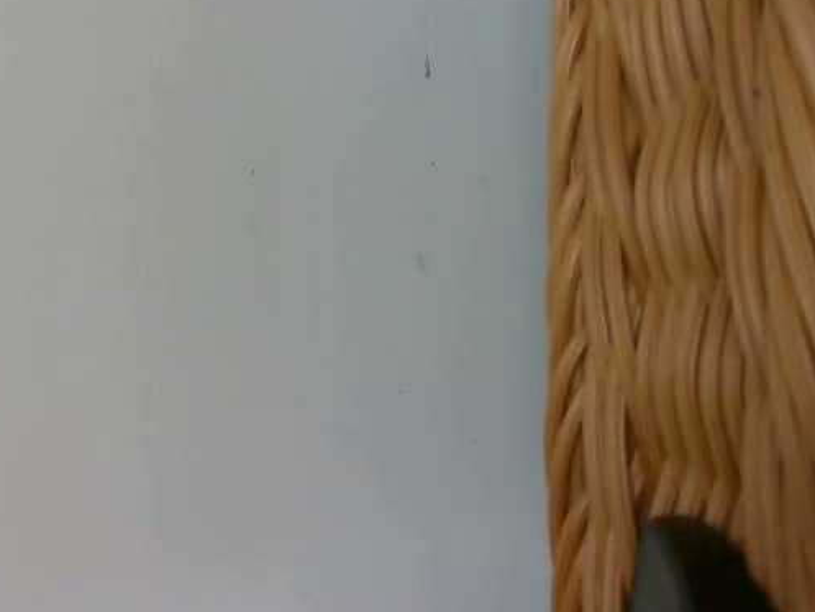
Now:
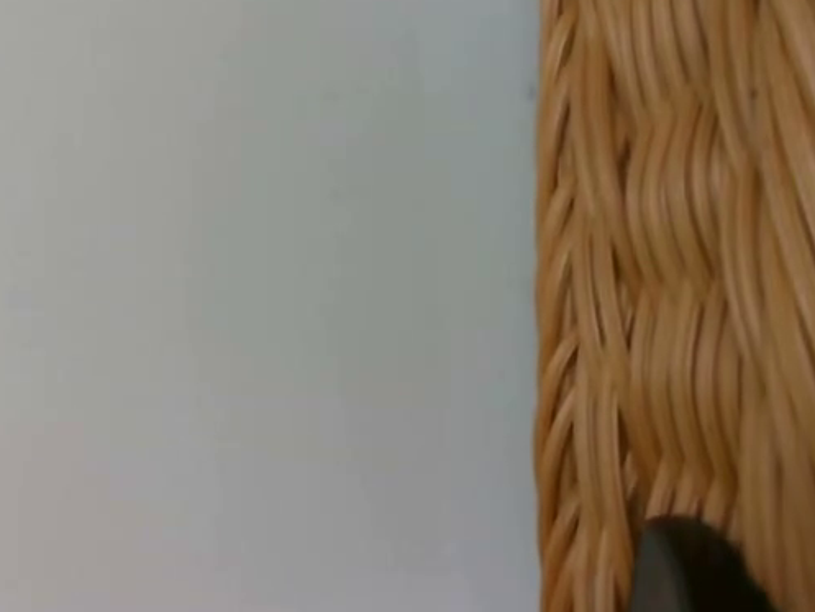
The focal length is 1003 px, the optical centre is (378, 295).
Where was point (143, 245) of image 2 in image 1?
[36, 237]
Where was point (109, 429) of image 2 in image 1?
[8, 424]
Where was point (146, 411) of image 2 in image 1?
[46, 404]
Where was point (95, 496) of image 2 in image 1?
out of view
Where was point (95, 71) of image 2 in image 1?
out of view
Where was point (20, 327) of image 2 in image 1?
out of view
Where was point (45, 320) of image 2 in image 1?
out of view
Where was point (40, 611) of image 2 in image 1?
out of view
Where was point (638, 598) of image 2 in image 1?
on the gripper
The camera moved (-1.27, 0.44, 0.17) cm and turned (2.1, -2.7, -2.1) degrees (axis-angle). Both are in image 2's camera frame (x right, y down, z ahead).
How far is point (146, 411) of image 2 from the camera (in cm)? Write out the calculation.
Same point in image 1: (46, 404)
Lens distortion: small
Corrected for the turn = (46, 404) rotated by (-2.1, 2.7, 2.1) degrees = (92, 428)
Disparity in x = 92 − 146 = -54 px
Pixels from centre = 92 − 378 = -286 px
Depth = (focal length × move right − pixels from centre × move ahead) / disparity = (1003 × (-1.27) − (-286) × 0.17) / (-54) = (-1273.81 − (-48.62)) / (-54) = -1225.19 / (-54) = 22.7 cm
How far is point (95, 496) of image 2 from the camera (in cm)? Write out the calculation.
Same point in image 1: out of view, so can't triangulate
Estimated depth ≈ 22.9 cm
